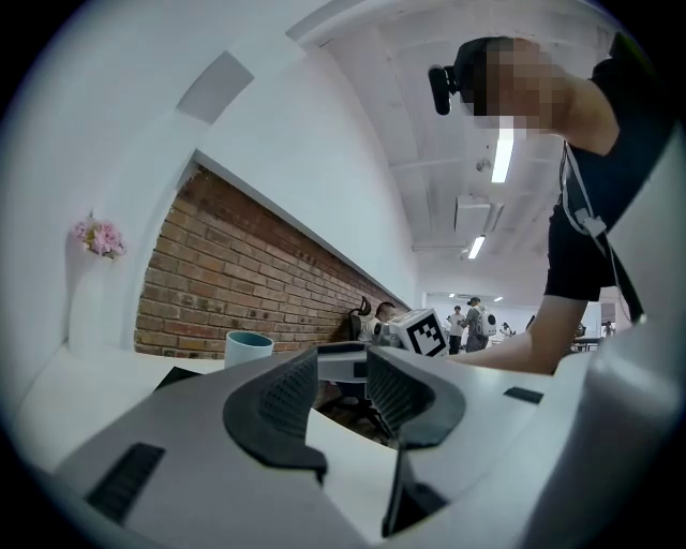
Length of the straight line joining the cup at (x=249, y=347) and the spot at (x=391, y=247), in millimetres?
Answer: Around 2181 mm, point to point.
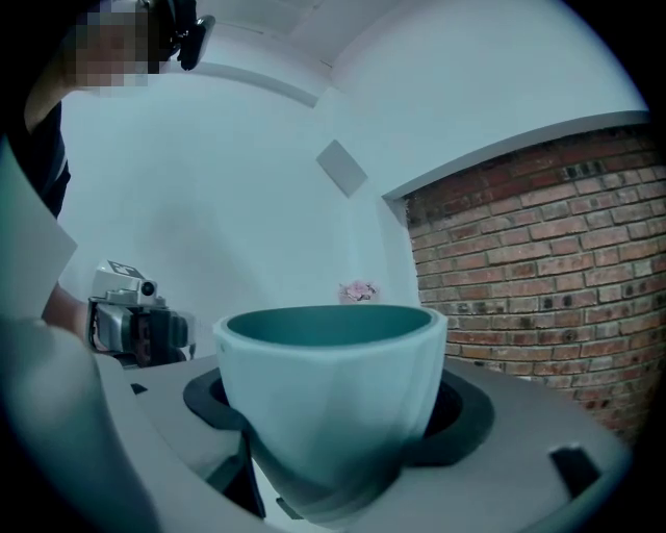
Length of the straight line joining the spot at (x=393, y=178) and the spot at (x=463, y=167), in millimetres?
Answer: Around 260 mm, point to point.
